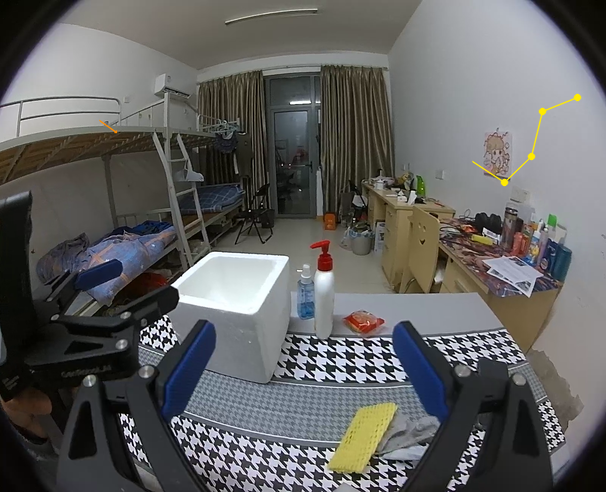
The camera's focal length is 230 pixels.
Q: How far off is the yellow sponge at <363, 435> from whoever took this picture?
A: 0.7ft
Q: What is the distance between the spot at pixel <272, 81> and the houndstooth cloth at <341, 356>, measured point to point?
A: 14.2ft
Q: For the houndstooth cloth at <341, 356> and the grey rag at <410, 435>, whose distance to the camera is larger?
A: the houndstooth cloth
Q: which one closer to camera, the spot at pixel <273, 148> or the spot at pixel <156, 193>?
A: the spot at pixel <156, 193>
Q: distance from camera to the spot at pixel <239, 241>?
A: 10.4ft
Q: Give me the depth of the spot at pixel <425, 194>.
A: 7.6ft
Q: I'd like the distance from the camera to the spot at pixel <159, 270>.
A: 6.7ft
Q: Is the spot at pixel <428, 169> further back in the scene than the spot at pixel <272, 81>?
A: no
